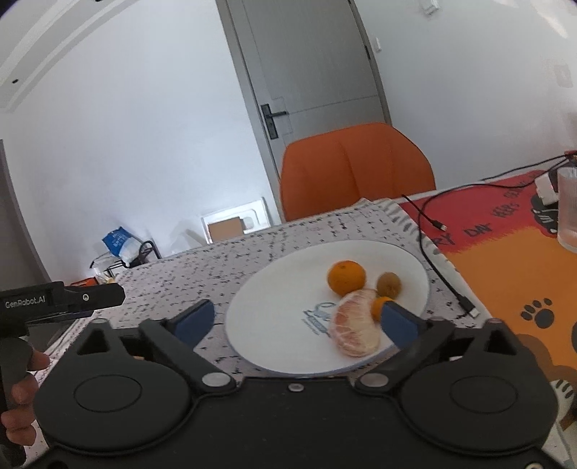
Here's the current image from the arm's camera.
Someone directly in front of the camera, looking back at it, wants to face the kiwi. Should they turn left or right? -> left
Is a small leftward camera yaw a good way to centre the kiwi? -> no
